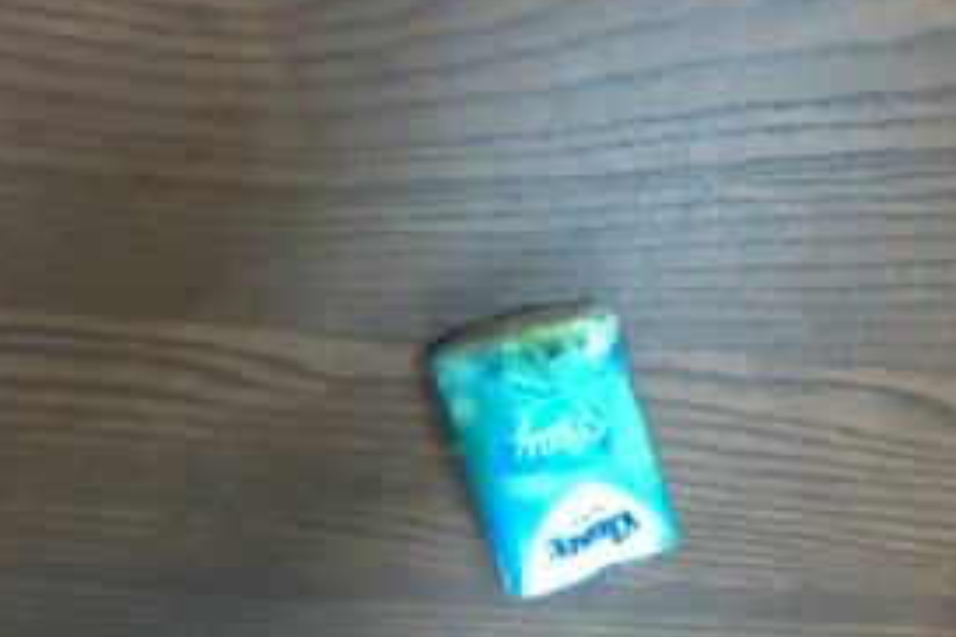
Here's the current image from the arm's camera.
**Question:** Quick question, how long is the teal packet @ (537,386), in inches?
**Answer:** Around 3.0 in, longest side.

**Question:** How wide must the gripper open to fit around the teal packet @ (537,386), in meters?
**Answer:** It's about 0.050 m across.

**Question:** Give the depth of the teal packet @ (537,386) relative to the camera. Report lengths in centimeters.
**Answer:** The depth is 31.0 cm.

